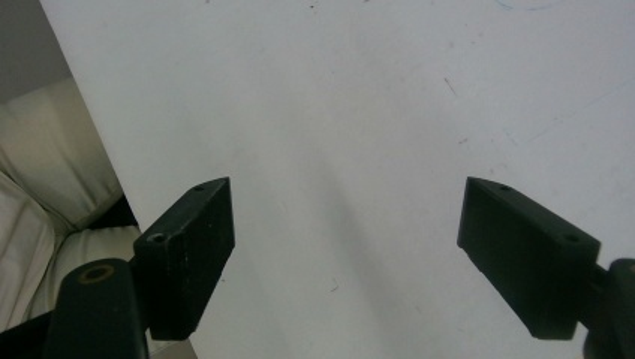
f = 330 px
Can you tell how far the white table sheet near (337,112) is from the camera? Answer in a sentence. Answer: Measured from the camera, the white table sheet near (337,112) is 229 mm away.
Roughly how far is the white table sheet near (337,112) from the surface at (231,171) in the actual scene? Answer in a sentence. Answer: The segment joining the white table sheet near (337,112) and the surface at (231,171) has a length of 85 mm.
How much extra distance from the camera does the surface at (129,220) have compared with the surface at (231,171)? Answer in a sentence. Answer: Along the optical axis, the surface at (129,220) is offset behind the surface at (231,171) by 239 mm.
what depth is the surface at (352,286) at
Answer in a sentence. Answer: The distance between the lens and the surface at (352,286) is 208 mm.
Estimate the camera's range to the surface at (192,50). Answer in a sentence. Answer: The surface at (192,50) lies at roughly 247 mm from the camera.
